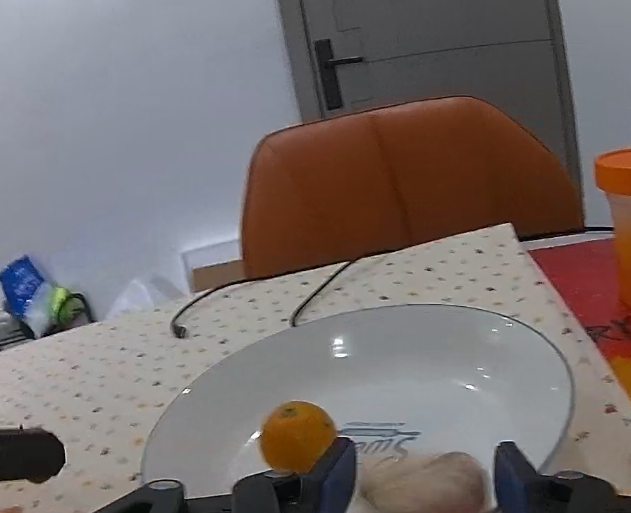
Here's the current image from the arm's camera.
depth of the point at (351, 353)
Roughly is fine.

roughly 0.3 meters

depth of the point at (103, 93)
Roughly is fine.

roughly 1.8 meters

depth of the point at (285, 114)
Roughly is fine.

roughly 1.7 meters

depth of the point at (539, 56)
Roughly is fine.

roughly 1.5 meters

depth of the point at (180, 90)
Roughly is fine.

roughly 1.7 meters

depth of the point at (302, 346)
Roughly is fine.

roughly 0.3 meters

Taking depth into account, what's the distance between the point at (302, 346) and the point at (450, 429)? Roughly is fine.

roughly 0.1 meters

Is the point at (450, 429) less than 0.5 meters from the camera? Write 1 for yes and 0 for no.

1

